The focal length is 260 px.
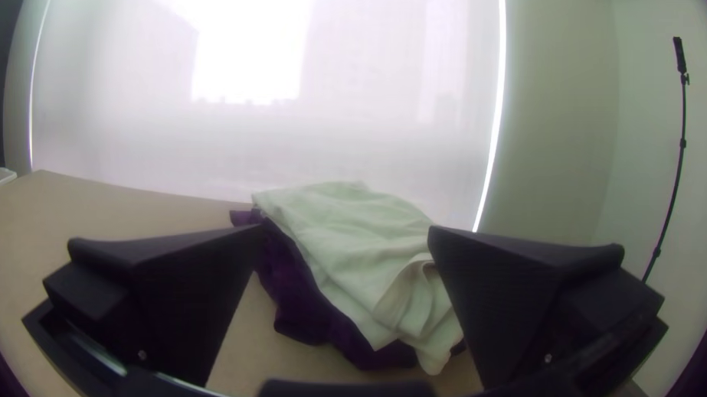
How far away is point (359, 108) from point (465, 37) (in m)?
0.392

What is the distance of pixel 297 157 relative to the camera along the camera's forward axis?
2.120 ft

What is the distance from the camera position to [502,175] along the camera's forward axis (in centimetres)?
70.2

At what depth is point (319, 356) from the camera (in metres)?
0.210

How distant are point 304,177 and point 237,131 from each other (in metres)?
0.211

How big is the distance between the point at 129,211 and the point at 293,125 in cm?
43.8

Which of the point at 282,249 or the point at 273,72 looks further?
the point at 273,72

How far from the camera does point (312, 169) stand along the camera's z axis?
0.662 meters

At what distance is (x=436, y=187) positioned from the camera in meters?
0.738

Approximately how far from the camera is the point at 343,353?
0.201 meters

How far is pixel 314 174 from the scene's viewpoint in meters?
0.666

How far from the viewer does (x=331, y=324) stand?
0.686 ft

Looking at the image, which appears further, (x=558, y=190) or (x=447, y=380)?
(x=558, y=190)

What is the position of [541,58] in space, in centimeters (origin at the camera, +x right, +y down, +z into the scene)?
(51.0, -35.3, 49.5)

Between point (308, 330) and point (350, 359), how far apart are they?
0.174 feet

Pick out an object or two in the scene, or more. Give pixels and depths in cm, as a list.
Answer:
- dark cloth (294, 296): 22.8 cm
- white cloth (355, 234): 26.7 cm

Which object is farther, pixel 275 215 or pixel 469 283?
pixel 275 215

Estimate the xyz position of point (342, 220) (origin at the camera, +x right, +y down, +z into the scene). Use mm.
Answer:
(-13, 25, 290)
